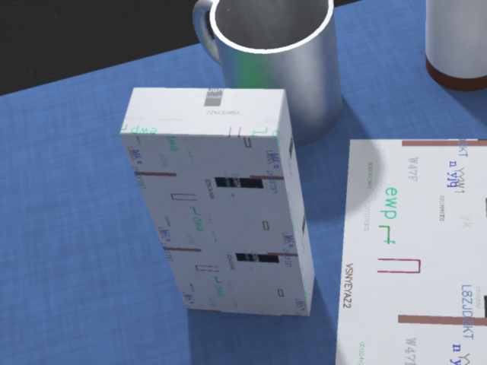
Judging by the image, how wide do you think the box seen at [224, 196] is?
Options: 31cm | 9cm | 17cm
9cm
What's the depth of the box seen at [224, 196] in this frame?
Options: 95cm | 172cm | 52cm
52cm
